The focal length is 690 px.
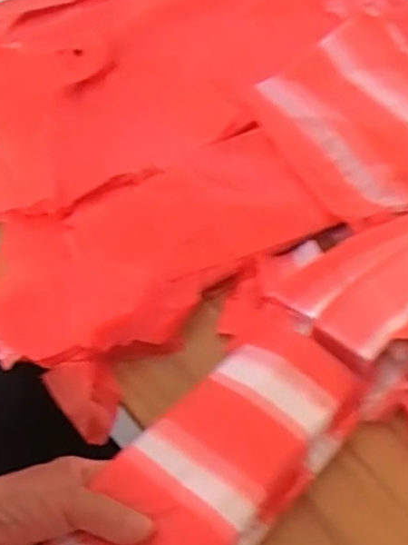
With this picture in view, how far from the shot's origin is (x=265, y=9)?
719mm

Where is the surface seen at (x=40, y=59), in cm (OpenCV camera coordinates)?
(-16.2, -21.1, 68.4)

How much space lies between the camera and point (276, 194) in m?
0.574

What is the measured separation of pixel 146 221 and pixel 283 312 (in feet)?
0.431

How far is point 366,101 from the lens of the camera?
0.626m

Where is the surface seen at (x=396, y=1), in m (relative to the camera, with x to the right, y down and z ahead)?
(0.199, -0.280, 0.710)

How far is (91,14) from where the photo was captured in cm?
71.3

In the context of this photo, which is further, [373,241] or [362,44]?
[362,44]

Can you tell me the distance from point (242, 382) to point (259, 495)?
0.079 metres

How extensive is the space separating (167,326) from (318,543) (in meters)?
0.183

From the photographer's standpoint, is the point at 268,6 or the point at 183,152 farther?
the point at 268,6

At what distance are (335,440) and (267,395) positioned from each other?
5.3 cm

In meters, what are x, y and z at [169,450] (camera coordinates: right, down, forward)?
(-0.022, 0.111, 0.428)

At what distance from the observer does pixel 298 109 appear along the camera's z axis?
626 millimetres

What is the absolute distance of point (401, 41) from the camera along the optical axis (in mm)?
647

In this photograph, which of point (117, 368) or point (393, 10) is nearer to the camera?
point (117, 368)

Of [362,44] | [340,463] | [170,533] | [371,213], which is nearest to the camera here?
[170,533]

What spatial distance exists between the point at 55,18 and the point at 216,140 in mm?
234

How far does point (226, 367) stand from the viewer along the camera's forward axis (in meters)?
0.470

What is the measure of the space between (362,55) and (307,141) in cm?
11.6

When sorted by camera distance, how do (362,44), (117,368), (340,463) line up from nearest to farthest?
1. (340,463)
2. (117,368)
3. (362,44)

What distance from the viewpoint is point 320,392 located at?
45.6 centimetres

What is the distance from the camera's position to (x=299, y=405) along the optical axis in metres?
0.447
